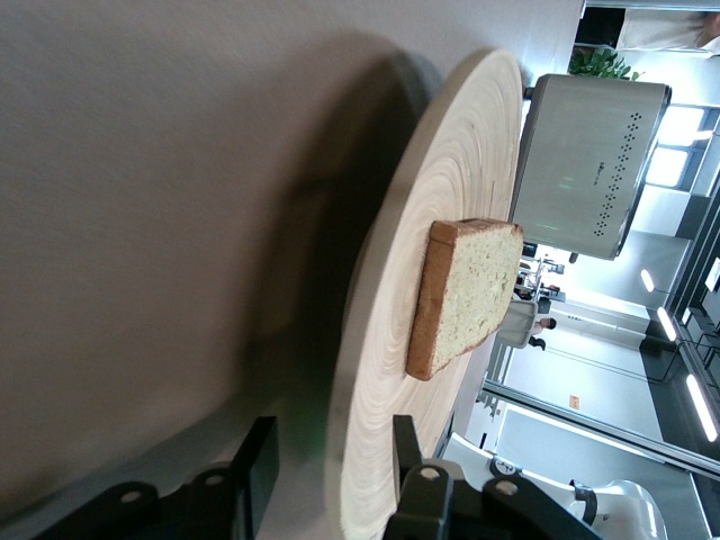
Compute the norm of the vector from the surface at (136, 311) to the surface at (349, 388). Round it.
Close to 7 centimeters.

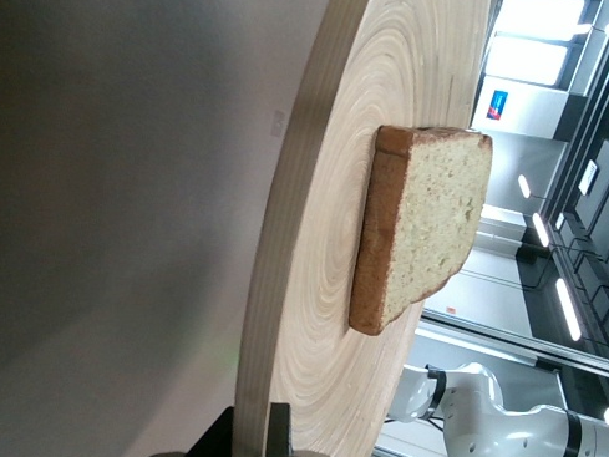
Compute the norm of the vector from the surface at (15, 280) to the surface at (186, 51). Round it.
Close to 15 centimeters.

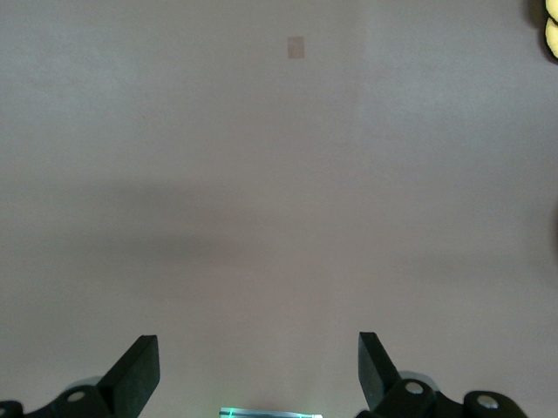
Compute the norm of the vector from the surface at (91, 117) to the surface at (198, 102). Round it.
Close to 17 centimeters.

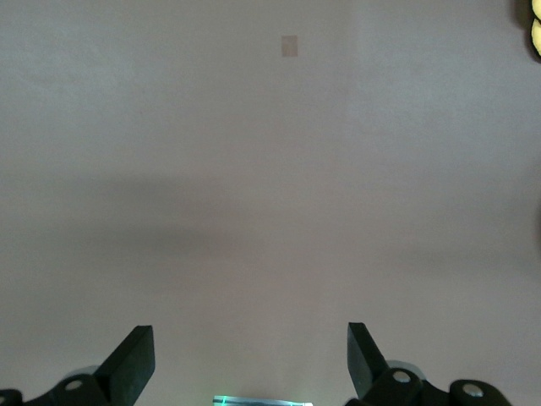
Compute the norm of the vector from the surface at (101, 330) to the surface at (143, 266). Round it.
Close to 16 centimeters.

